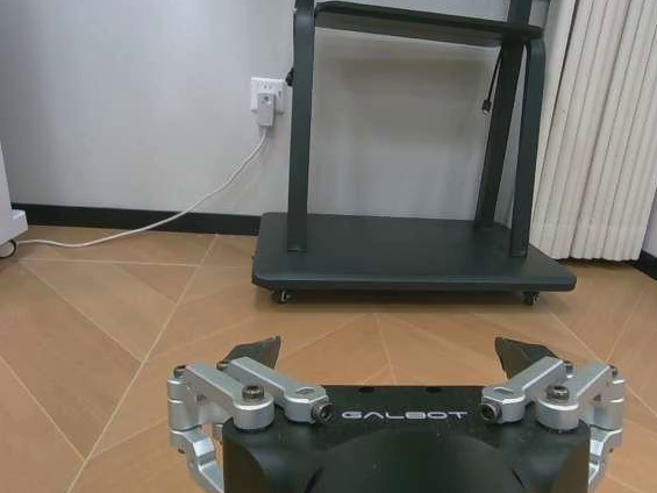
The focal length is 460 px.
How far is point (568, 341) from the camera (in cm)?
90.7
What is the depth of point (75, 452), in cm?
54.3
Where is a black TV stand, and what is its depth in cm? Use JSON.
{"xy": [306, 250], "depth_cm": 100.2}
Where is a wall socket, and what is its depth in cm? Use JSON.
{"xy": [270, 86], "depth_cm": 119.3}
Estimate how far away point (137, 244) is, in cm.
118.2
